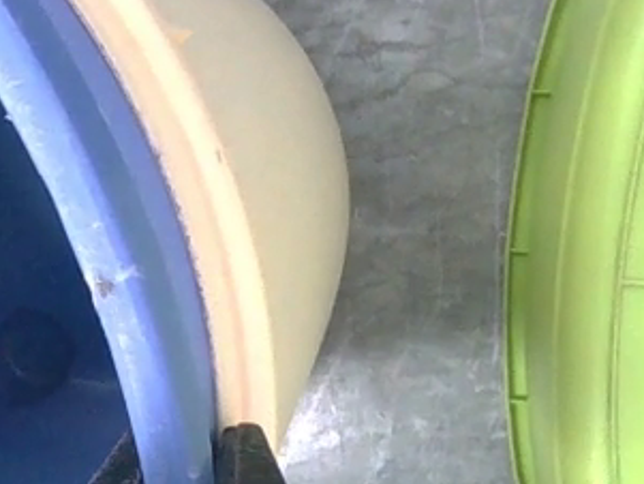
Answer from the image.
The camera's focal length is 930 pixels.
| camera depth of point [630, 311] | 28.8cm |
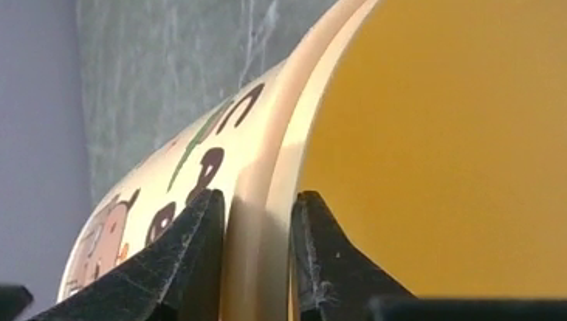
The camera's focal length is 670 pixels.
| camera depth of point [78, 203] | 82.3cm |
